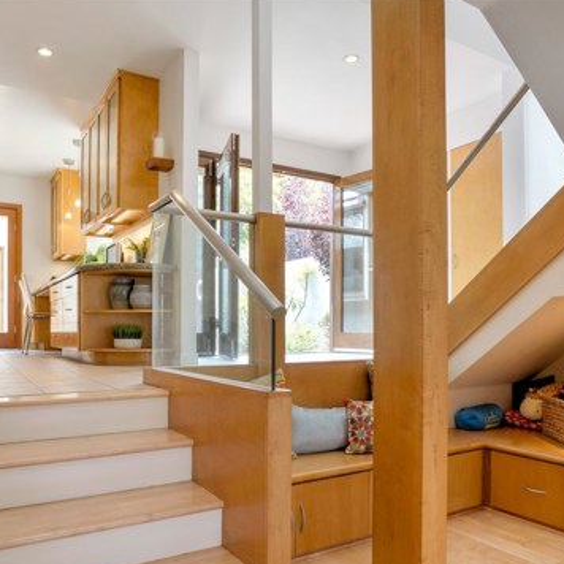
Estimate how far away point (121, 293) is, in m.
4.723
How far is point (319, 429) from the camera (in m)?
3.252
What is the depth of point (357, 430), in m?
3.264
